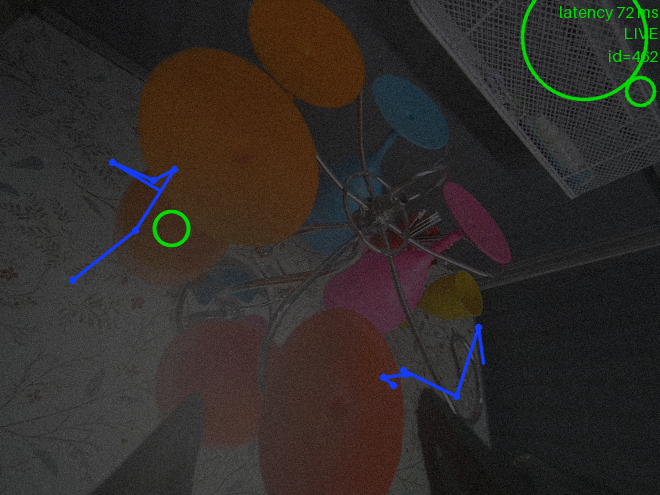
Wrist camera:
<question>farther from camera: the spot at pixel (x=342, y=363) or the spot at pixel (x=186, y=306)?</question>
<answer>the spot at pixel (x=186, y=306)</answer>
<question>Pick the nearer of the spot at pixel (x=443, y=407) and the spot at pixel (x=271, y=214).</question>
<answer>the spot at pixel (x=443, y=407)</answer>
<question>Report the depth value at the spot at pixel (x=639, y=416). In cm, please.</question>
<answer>60.0 cm</answer>
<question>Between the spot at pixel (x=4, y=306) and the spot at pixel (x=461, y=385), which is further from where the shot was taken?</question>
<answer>the spot at pixel (x=461, y=385)</answer>
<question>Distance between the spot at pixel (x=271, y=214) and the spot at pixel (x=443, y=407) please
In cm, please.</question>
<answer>8.7 cm</answer>
